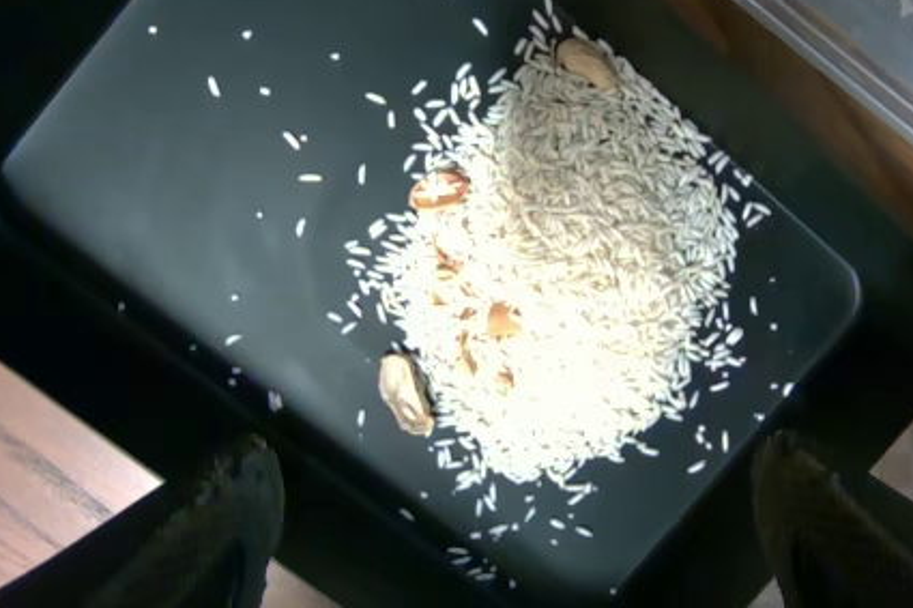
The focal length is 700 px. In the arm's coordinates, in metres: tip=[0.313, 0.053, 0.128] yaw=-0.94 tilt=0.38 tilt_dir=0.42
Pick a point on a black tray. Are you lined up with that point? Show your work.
Black tray: at (37, 245)
Where the gripper would land: (474, 292)
Gap right in the image ≈ -0.139 m
Gap up in the image ≈ 0.013 m
Image right, in the arm's axes = (cos(yaw), sin(yaw)) = (cos(-0.94), sin(-0.94)) = (0.590, -0.808)
Image up, in the arm's axes = (-sin(yaw), cos(yaw)) = (0.808, 0.590)
Move = gap right × image right + gap up × image up = -0.139 × (0.590, -0.808) + 0.013 × (0.808, 0.590) = (-0.072, 0.120) m
Target = tip + move = (0.313, 0.053) + (-0.072, 0.120) = (0.241, 0.173) m
Distance to move = √((-0.072)² + 0.120²) = 0.140 m
Lined up (within 0.02 m)? 0.140 ≥ 0.02, so no
